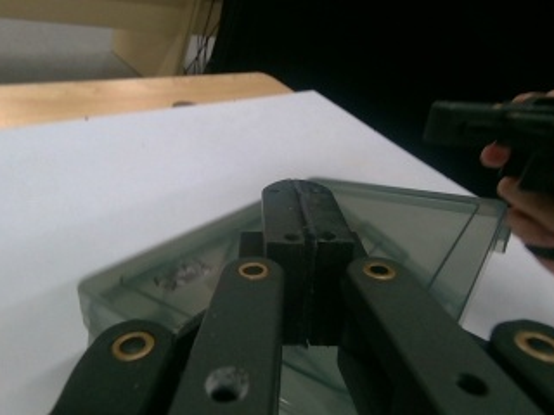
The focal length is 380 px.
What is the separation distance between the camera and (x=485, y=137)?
23.9cm

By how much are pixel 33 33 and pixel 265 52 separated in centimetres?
140.9

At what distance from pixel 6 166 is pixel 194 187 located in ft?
0.440

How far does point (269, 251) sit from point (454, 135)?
0.665ft

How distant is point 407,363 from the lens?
0.052 meters

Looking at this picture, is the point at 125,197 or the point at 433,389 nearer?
the point at 433,389

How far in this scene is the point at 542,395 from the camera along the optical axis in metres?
0.051

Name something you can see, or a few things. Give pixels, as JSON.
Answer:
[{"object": "box", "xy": [405, 229]}]

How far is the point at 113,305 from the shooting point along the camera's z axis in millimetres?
159

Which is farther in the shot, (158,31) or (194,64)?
(194,64)

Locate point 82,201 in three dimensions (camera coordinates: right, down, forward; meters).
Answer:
(-0.133, -0.004, 0.247)

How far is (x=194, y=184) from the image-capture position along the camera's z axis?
0.311 m

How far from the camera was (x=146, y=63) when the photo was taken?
1.880 metres

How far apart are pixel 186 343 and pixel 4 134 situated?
0.288m

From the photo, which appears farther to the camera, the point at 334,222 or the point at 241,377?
the point at 334,222

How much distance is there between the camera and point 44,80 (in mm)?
1584

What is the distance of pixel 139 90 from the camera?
17.45 inches

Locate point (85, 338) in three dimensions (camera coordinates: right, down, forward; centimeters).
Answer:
(-9.6, 6.5, 18.1)
